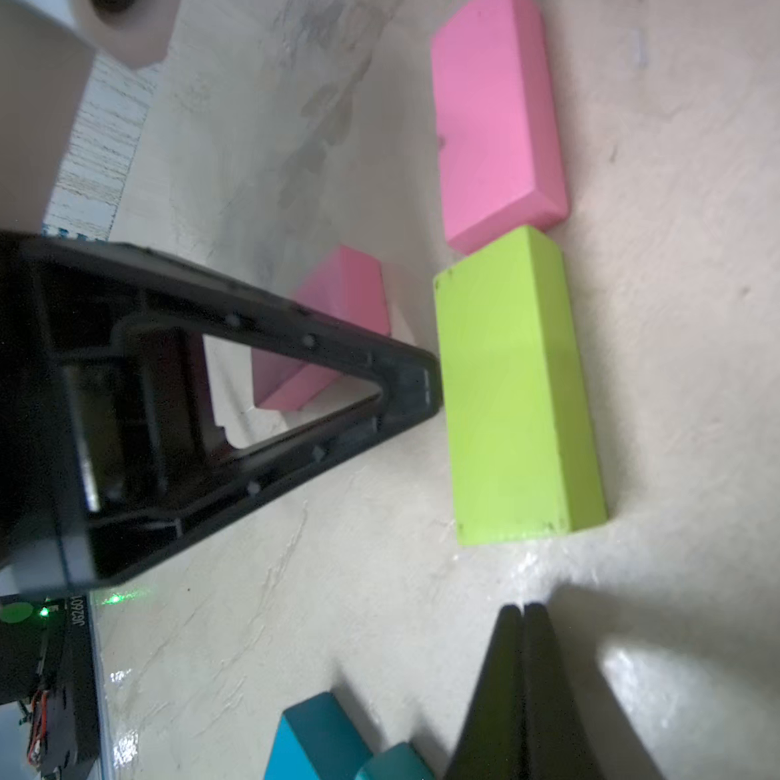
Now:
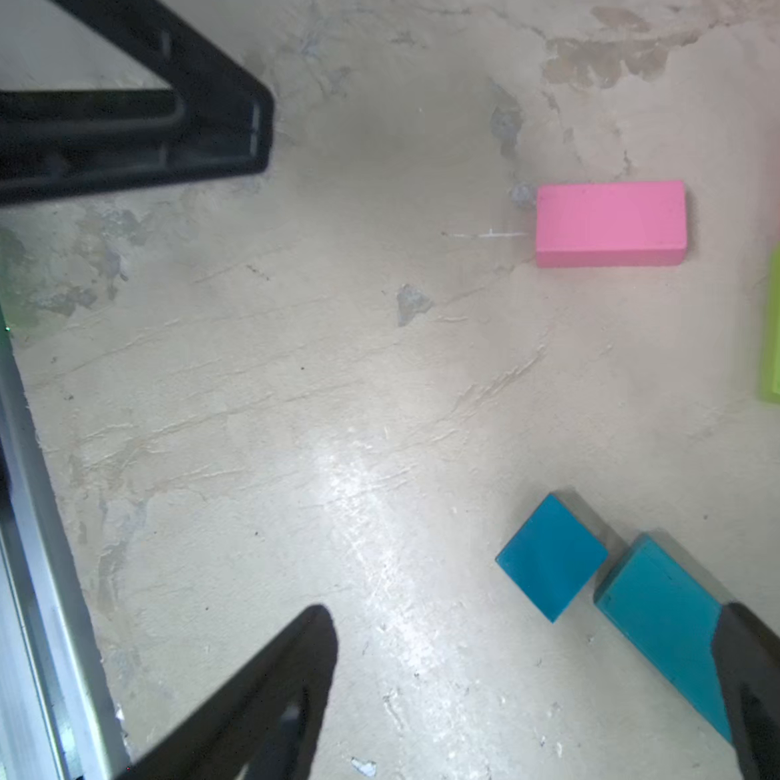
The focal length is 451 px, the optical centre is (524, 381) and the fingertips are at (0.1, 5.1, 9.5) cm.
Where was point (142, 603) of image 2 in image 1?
out of view
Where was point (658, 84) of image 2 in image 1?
[349, 141]
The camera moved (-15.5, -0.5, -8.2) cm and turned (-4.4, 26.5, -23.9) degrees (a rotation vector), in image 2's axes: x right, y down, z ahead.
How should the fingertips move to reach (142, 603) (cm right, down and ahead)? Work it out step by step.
Same point in image 1: out of view, so can't triangulate
Depth ≈ 18.3 cm
Right of the camera ≈ -15.6 cm
Down from the camera ≈ 8.4 cm
Offset = (right, down, depth) - fingertips = (-15.6, 8.4, 18.3) - (0.1, 5.1, 9.5) = (-15.7, 3.3, 8.8) cm
Between the fingers? no
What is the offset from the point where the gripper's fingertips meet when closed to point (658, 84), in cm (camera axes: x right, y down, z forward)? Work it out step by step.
Same point in image 1: (349, 141)
Lens distortion: small
Without the rotation = (349, 141) rotated by (4.4, -26.5, 23.9) degrees = (206, -110)
Shift in x = 206 - 658 = -452 px
Pixels from centre = 206 - 524 = -318 px
Depth = (focal length · move right - pixels from centre · move ahead) / shift = (451 · (-15.5) - (-318) · (-8.2)) / (-452) = (-6990.5 - 2607.6) / (-452) = -9598.1 / (-452) = 21.2 cm
Right of the camera ≈ 6.3 cm
Down from the camera ≈ -13.1 cm
Offset = (right, down, depth) - fingertips = (6.3, -13.1, 21.2) - (0.1, 5.1, 9.5) = (6.2, -18.2, 11.7) cm
Between the fingers? no
